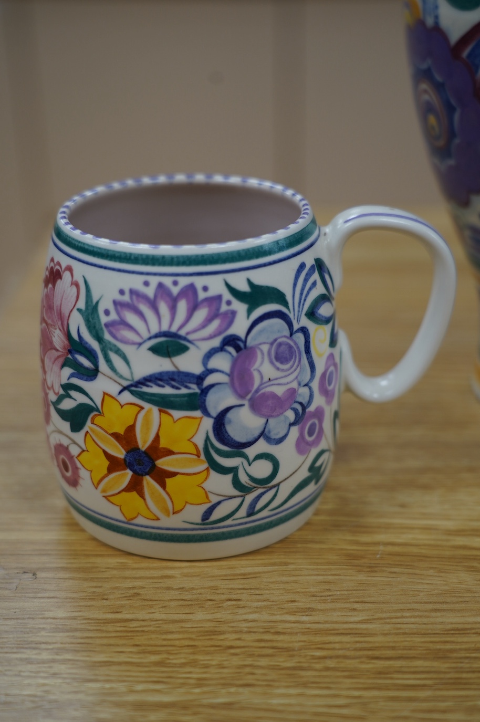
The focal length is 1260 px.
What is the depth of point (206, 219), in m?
0.421
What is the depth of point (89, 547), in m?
0.395
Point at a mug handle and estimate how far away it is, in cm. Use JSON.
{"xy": [434, 307], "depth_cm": 39.8}
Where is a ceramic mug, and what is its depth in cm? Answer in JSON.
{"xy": [206, 359], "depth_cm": 35.1}
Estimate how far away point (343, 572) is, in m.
0.384
